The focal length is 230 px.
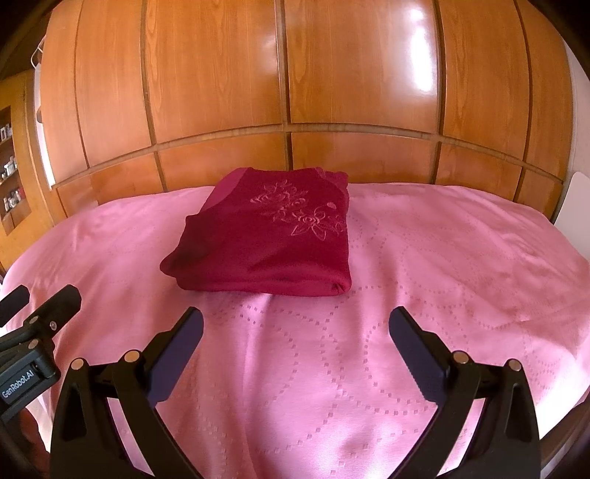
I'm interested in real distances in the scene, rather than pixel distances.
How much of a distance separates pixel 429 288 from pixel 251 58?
0.601 metres

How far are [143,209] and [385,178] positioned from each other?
63.5 centimetres

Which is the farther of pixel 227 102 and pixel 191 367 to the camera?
pixel 227 102

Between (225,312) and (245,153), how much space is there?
0.452 metres

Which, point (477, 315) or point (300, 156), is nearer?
point (477, 315)

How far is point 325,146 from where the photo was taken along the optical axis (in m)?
0.528

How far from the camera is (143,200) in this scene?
527 millimetres

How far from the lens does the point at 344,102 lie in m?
0.458

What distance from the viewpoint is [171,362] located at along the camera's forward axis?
72mm

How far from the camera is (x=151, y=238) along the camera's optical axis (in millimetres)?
379

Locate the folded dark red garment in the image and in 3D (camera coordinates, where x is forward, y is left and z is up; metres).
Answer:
[266, 240], at (0.253, 0.029, 0.006)

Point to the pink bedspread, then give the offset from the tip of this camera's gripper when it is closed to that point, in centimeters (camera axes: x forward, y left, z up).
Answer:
(424, 295), offset (10.7, -15.9, -2.3)

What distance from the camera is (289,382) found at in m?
0.174

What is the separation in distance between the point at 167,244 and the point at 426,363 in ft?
1.309

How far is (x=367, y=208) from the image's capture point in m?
0.394

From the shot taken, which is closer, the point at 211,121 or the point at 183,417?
the point at 183,417

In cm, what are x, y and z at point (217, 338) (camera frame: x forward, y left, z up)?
(21.3, 7.7, -9.6)

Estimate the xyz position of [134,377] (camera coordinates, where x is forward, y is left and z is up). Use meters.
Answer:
(0.052, 0.052, -0.044)

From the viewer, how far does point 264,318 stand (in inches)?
9.11
